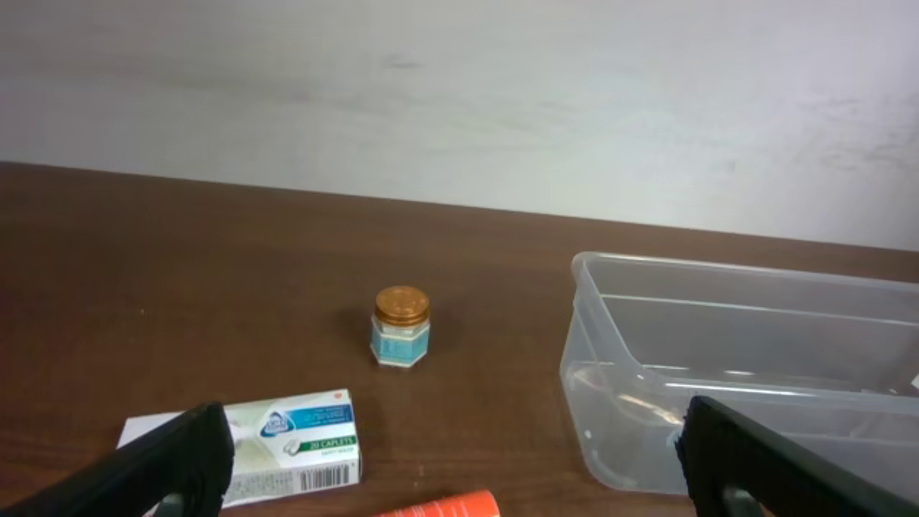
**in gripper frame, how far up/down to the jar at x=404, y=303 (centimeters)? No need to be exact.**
11 centimeters down

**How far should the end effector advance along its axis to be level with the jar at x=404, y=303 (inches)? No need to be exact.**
9 inches

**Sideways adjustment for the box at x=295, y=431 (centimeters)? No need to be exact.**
9 centimeters left

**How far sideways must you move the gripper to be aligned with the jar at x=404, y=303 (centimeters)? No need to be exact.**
4 centimeters left

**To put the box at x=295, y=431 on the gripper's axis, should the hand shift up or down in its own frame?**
Down

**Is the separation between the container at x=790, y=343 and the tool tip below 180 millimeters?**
Nope

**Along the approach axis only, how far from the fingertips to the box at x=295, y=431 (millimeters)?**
121 millimeters

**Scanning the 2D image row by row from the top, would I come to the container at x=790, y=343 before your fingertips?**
Yep

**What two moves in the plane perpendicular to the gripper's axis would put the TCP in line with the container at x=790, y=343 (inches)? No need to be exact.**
10 inches right, 6 inches down

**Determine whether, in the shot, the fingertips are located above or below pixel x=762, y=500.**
Above

